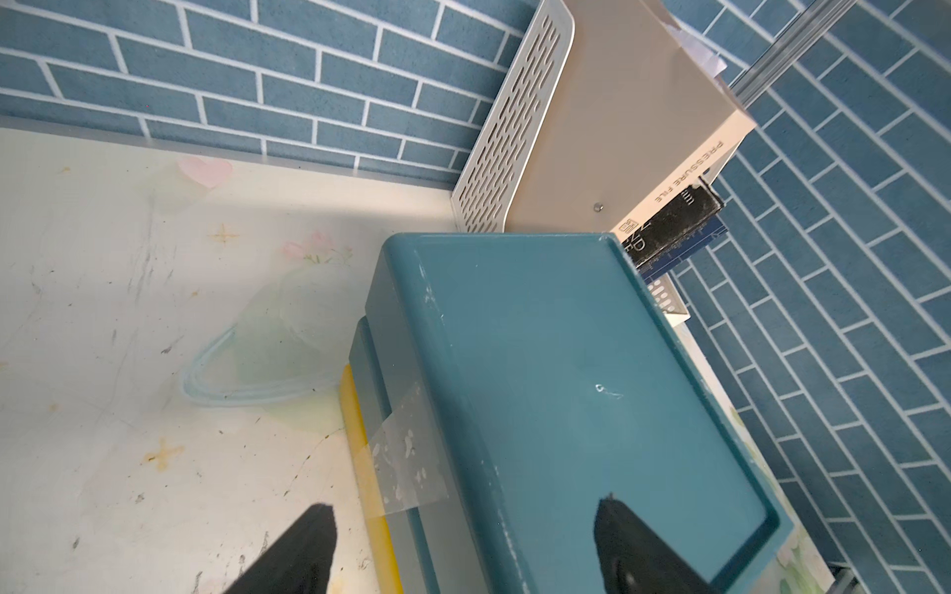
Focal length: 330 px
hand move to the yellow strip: 7 cm left; 18 cm down; 10 cm forward
